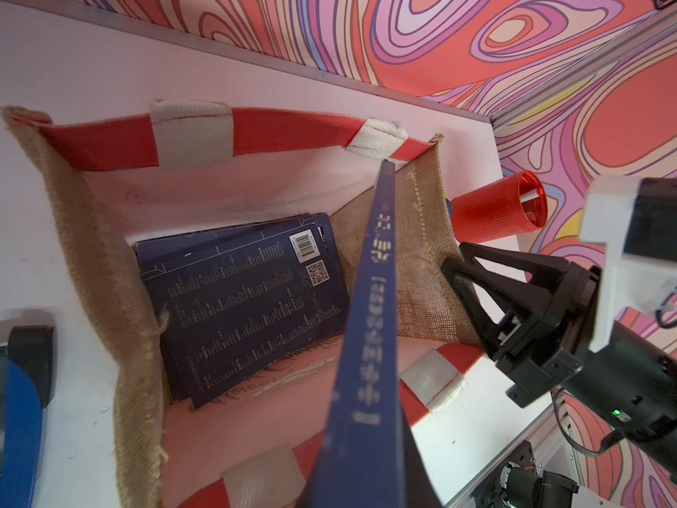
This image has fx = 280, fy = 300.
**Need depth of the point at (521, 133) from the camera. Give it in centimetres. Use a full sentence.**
Seen from the camera, the point at (521, 133) lies at a depth of 74.0 centimetres.

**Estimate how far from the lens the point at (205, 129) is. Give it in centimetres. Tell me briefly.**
The point at (205, 129) is at a depth of 15.2 centimetres.

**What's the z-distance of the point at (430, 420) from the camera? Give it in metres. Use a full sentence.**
The camera sees the point at (430, 420) at a depth of 0.487 metres.

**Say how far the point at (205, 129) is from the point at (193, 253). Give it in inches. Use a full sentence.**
The actual distance between the point at (205, 129) and the point at (193, 253) is close to 7.3 inches.

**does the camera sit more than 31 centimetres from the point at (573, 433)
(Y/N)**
Y

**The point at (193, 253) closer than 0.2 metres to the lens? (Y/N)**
N

